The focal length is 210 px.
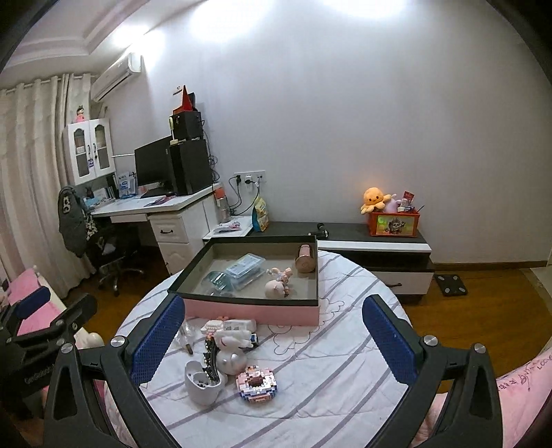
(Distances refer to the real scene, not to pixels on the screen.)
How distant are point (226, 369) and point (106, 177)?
8.875 feet

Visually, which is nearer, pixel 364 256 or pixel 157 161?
pixel 364 256

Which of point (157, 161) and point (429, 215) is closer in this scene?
point (429, 215)

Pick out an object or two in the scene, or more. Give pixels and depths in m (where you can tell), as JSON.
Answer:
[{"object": "pink tray", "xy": [251, 314], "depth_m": 0.342}, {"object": "clear case", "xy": [245, 267]}]

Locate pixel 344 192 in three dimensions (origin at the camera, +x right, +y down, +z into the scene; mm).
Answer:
(497, -302, 1382)

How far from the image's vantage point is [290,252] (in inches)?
21.22

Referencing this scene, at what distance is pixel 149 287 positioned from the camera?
5.299 feet

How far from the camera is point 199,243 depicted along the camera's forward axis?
1.380m

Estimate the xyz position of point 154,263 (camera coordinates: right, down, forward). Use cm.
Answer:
(-123.8, 28.6, 199.4)

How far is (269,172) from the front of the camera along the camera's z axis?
1475 mm

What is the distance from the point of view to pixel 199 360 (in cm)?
28.0

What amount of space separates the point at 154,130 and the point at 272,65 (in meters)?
1.198

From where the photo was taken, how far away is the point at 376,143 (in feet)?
3.868

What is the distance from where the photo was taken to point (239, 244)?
21.96 inches

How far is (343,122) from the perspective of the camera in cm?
118.6

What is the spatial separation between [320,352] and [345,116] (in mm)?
1360

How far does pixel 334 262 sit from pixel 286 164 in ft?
3.543

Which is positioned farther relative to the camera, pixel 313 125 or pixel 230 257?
pixel 313 125
